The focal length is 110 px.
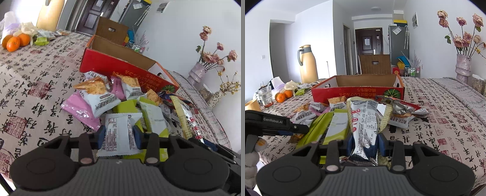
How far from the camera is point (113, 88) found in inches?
10.32

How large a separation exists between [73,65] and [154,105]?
0.25 meters

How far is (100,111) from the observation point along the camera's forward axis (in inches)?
6.69

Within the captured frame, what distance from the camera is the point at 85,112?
17.2 centimetres

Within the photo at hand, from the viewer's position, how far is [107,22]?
3.408ft

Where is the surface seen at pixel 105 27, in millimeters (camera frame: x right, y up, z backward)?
(-151, 814, -1056)

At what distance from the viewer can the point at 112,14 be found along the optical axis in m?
3.61

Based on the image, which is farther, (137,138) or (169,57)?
(169,57)

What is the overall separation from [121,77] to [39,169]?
0.782ft

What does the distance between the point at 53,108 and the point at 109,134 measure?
11.1 cm

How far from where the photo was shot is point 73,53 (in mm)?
355

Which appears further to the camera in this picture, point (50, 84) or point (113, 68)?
point (113, 68)

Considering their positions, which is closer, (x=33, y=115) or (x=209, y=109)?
(x=33, y=115)

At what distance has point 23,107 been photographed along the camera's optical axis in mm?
136

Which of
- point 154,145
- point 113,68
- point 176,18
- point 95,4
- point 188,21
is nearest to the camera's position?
point 154,145

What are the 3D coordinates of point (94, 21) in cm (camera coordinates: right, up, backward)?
(-104.4, 321.4, -372.4)

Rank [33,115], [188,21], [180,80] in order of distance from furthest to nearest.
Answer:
1. [188,21]
2. [180,80]
3. [33,115]

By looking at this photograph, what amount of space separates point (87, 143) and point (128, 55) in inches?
19.03

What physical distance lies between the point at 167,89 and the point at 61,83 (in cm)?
31.9

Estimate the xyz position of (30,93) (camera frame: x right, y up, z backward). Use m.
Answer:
(-0.167, 0.014, -0.163)

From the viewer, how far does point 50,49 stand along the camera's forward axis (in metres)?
0.32

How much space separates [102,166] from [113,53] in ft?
1.62

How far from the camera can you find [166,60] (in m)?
1.43
